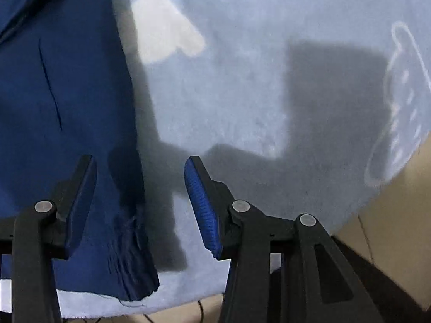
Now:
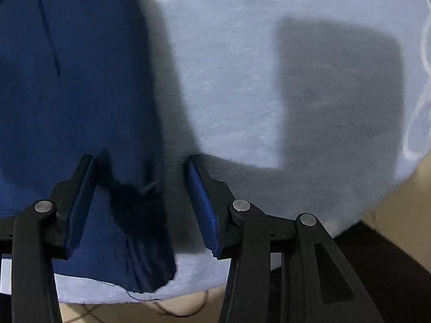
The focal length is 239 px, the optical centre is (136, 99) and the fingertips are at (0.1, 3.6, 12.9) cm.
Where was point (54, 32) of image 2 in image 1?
[53, 82]
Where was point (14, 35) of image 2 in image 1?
[18, 83]
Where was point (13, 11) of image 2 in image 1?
[16, 59]
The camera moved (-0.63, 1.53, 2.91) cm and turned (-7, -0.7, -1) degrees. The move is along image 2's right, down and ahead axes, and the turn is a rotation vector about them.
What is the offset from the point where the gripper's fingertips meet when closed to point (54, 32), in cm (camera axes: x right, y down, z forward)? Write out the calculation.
Same point in image 1: (53, 82)
Lens distortion: too large to triangulate
Depth by eye ≈ 16.8 cm
Right of the camera ≈ -6.2 cm
Down from the camera ≈ -5.1 cm
Offset = (right, down, depth) − fingertips = (-6.2, -5.1, 16.8) − (0.1, 3.6, 12.9) = (-6.3, -8.7, 3.9) cm
If I closed now, would that point be between the fingertips? no
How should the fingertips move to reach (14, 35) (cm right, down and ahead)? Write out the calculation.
Same point in image 1: (18, 83)
Lens distortion: too large to triangulate
Depth by eye ≈ 20.1 cm
Right of the camera ≈ -11.7 cm
Down from the camera ≈ -6.1 cm
Offset = (right, down, depth) − fingertips = (-11.7, -6.1, 20.1) − (0.1, 3.6, 12.9) = (-11.8, -9.7, 7.2) cm
If I closed now, would that point be between the fingertips? no
